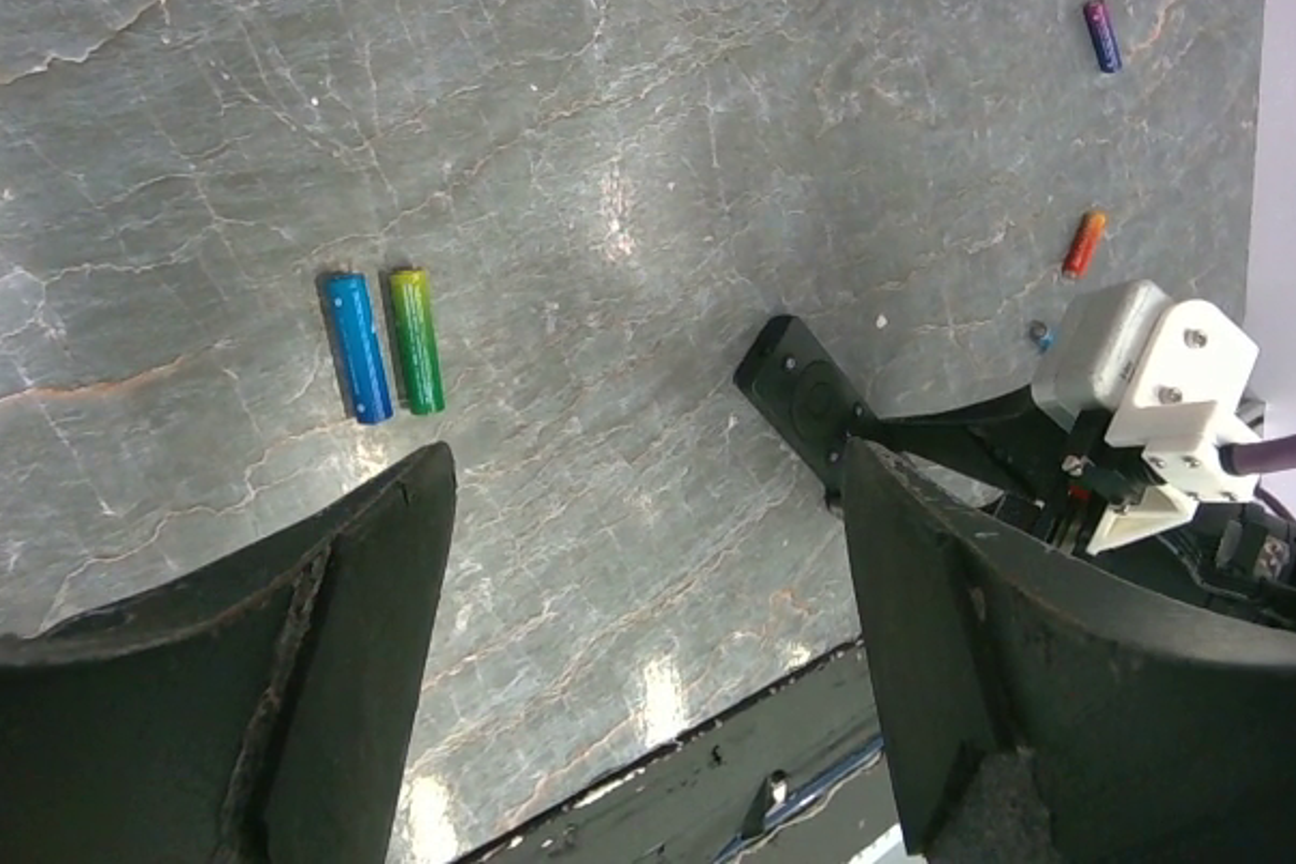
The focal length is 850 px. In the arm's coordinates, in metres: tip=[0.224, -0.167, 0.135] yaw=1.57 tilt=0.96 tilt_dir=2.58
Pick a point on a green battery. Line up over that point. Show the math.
Green battery: at (418, 353)
Going straight down, the gripper lands at: (395, 385)
Gap right in the picture ≈ 0.005 m
Gap up in the picture ≈ 0.009 m
Picture right, in the arm's axes = (cos(yaw), sin(yaw)) = (cos(1.57), sin(1.57)) = (0.001, 1.000)
Picture up, in the arm's axes = (-sin(yaw), cos(yaw)) = (-1.000, 0.001)
Move = gap right × picture right + gap up × picture up = 0.005 × (0.001, 1.000) + 0.009 × (-1.000, 0.001) = (-0.009, 0.005) m
Target = tip + move = (0.224, -0.167) + (-0.009, 0.005) = (0.215, -0.162) m
Length of the move = √((-0.009)² + 0.005²) = 0.010 m
Lined up before moving (within 0.02 m)? 0.010 < 0.02, so yes
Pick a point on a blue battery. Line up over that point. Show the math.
Blue battery: at (347, 289)
Going straight down, the gripper lands at: (395, 385)
Gap right in the picture ≈ -0.015 m
Gap up in the picture ≈ 0.029 m
Picture right, in the arm's axes = (cos(yaw), sin(yaw)) = (cos(1.57), sin(1.57)) = (0.001, 1.000)
Picture up, in the arm's axes = (-sin(yaw), cos(yaw)) = (-1.000, 0.001)
Move = gap right × picture right + gap up × picture up = -0.015 × (0.001, 1.000) + 0.029 × (-1.000, 0.001) = (-0.029, -0.015) m
Target = tip + move = (0.224, -0.167) + (-0.029, -0.015) = (0.195, -0.182) m
Length of the move = √((-0.029)² + (-0.015)²) = 0.033 m
Lined up before moving (within 0.02 m)? 0.033 ≥ 0.02, so no
